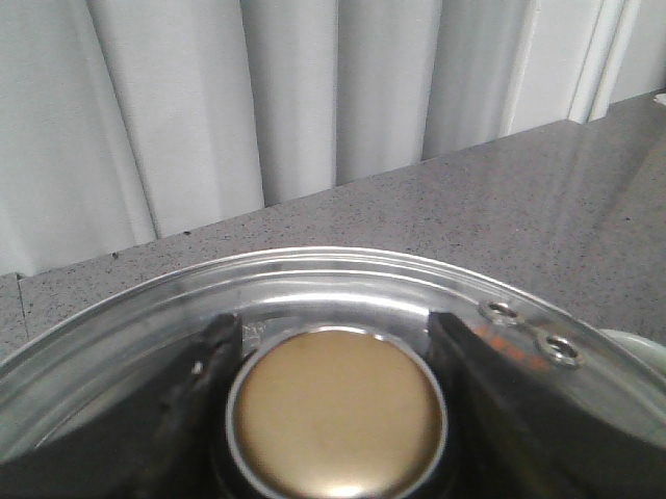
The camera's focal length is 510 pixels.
<question>the depth at the lid knob at (x=335, y=417)?</question>
<answer>About 9 cm</answer>
<question>Let me know the depth of the spot at pixel (x=336, y=418).</question>
<answer>About 9 cm</answer>
<question>Identify the one closer to the camera: the spot at pixel (x=605, y=209) or the spot at pixel (x=33, y=43).</question>
<answer>The spot at pixel (x=33, y=43)</answer>
<question>Looking at this photo, what's the depth of the spot at pixel (x=51, y=218)?</question>
<answer>About 42 cm</answer>
<question>quick q: the spot at pixel (x=10, y=343) farther from cam than the spot at pixel (x=261, y=293)? True or false?</question>
<answer>True</answer>
<question>What's the camera depth reading for the spot at pixel (x=114, y=172)?</question>
<answer>About 42 cm</answer>
